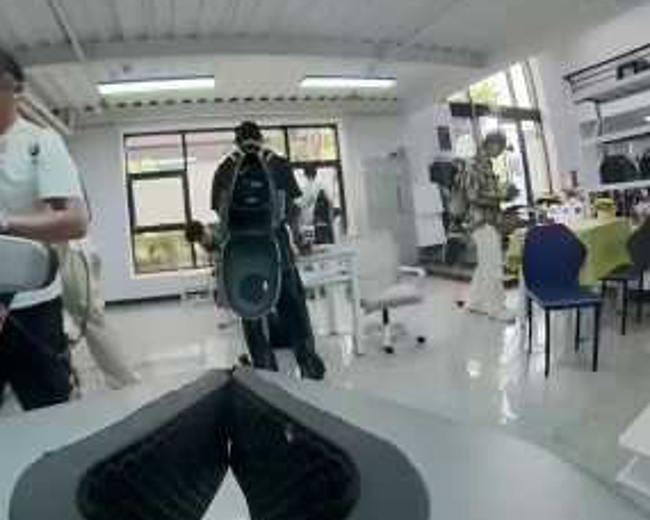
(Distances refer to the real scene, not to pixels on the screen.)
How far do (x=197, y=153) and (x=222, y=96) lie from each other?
89.3 centimetres

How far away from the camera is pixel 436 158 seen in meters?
5.705

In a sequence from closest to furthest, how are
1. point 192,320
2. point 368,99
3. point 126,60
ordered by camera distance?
1. point 126,60
2. point 192,320
3. point 368,99

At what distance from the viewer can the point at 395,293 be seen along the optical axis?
8.698 ft

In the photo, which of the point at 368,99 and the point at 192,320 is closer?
the point at 192,320

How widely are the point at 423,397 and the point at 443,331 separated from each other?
105.6 cm

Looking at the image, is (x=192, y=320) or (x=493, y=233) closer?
(x=493, y=233)

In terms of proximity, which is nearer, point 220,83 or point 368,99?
point 220,83

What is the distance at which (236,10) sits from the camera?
2.334 meters

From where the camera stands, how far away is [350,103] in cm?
506.0

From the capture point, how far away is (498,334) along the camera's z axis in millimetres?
2657

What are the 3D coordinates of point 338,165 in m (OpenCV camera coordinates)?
(0.238, -1.410, 5.145)

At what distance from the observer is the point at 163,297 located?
178.79 inches

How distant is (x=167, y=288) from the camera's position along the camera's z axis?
456.7cm

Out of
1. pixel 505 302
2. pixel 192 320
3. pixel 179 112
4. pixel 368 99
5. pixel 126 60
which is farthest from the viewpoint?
pixel 368 99

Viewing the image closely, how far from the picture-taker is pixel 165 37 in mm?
2478

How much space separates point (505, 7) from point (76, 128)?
5408 millimetres

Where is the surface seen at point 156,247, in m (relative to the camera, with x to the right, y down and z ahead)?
(-2.336, -0.130, 4.443)

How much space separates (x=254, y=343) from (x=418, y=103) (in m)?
4.695

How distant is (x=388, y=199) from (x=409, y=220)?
480mm

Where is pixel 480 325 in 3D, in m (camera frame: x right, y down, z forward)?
(1.293, 0.550, 2.920)

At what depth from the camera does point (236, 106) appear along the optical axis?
449.3cm

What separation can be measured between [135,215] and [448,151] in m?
5.196
